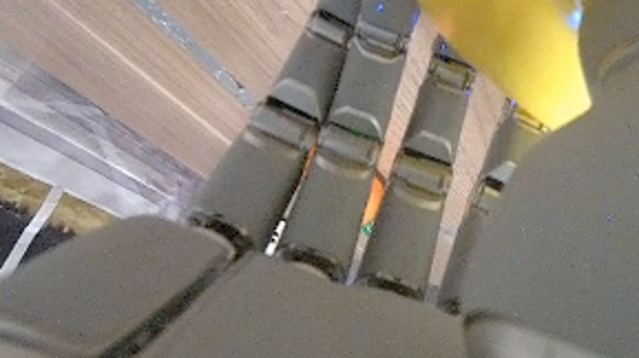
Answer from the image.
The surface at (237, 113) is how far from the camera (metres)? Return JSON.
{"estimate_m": 0.245}

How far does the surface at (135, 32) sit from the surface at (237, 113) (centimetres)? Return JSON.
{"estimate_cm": 5.0}

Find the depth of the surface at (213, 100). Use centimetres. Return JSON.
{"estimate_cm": 24.5}

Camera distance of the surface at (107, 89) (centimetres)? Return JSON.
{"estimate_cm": 29.9}

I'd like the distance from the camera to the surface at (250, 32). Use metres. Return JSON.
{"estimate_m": 0.180}

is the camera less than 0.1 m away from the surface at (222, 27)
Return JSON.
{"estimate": false}

